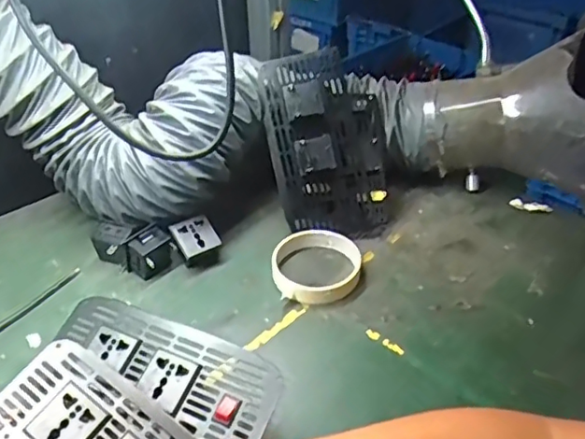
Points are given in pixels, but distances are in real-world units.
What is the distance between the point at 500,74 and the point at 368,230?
0.216 m

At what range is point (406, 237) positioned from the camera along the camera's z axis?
60.0 cm

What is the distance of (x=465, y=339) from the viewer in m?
0.494

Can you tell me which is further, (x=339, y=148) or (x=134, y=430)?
(x=339, y=148)

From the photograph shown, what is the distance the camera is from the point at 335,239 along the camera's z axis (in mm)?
576

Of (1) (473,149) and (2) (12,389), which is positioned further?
(1) (473,149)

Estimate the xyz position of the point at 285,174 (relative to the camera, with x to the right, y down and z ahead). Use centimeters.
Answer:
(-0.7, -4.6, 59.5)

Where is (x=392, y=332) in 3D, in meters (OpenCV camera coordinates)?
(0.086, 0.097, 0.500)

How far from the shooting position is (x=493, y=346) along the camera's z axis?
48.7 cm

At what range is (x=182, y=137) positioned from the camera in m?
0.525

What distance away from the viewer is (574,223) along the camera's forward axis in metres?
0.583

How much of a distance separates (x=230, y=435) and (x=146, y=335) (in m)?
0.107

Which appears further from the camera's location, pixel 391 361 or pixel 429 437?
pixel 391 361

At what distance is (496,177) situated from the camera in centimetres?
64.1

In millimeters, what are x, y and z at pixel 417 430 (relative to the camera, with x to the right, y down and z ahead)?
(70, 117, 324)

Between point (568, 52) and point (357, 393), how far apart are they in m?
0.384

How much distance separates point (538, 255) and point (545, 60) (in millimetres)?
219

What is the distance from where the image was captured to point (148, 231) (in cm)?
55.1

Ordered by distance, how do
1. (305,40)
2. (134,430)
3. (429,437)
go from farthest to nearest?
(305,40)
(134,430)
(429,437)

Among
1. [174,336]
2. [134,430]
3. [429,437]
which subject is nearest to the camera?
[429,437]

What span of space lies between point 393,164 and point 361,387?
0.267 m

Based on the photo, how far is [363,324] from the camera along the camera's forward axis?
0.503 meters

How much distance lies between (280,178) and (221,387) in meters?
0.243
